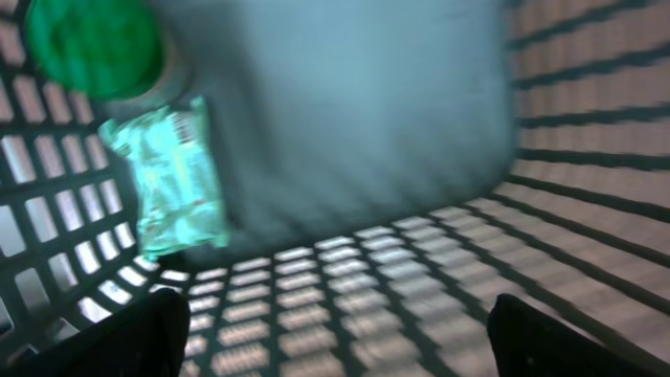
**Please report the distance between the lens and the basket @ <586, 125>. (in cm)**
24.6 cm

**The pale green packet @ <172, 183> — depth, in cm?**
26.8 cm

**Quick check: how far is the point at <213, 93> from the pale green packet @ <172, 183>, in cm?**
8.6 cm

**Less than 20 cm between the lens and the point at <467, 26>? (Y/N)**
N

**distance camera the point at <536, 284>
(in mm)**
204 mm

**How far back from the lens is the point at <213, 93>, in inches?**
11.6 in

